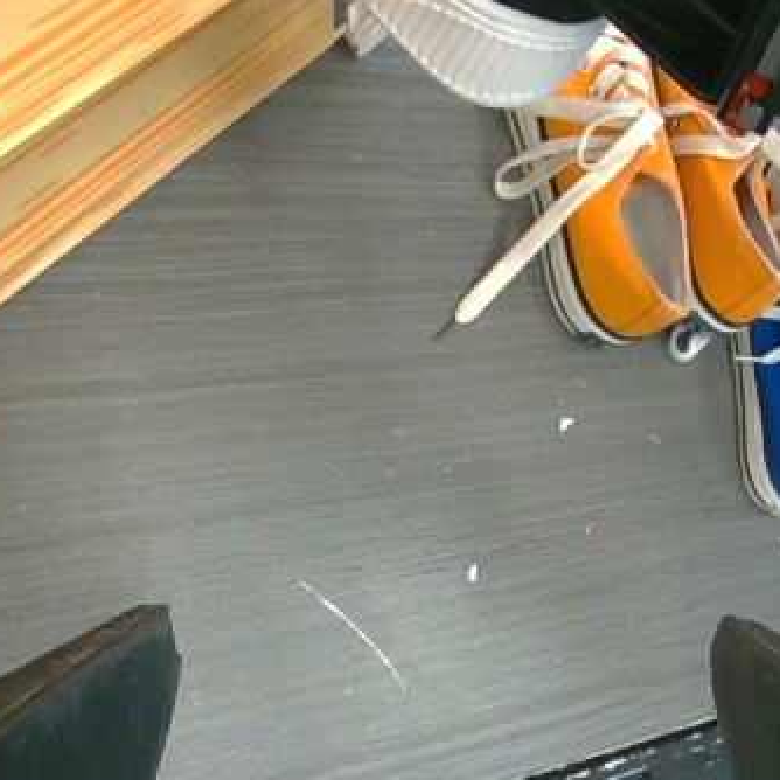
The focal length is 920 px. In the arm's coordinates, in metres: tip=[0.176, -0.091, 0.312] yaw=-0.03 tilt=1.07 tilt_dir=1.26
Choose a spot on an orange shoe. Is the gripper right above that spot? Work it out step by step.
Orange shoe: pixel (592, 162)
Spot straight below the gripper: (148, 629)
Gap right in the picture: about 0.206 m
Gap up in the picture: about 0.249 m
Picture right, in the arm's axes = (cos(yaw), sin(yaw)) = (cos(-0.03), sin(-0.03)) = (1.000, -0.030)
Picture up, in the arm's axes = (-sin(yaw), cos(yaw)) = (0.030, 1.000)
Move = gap right * picture right + gap up * picture up = 0.206 * (1.000, -0.030) + 0.249 * (0.030, 1.000) = (0.213, 0.243) m
Goal = tip + move = (0.176, -0.091) + (0.213, 0.243) = (0.389, 0.152) m
Length of the move = sqrt(0.213^2 + 0.243^2) = 0.323 m
Lined up (within 0.02 m)? 0.323 >= 0.02, so no
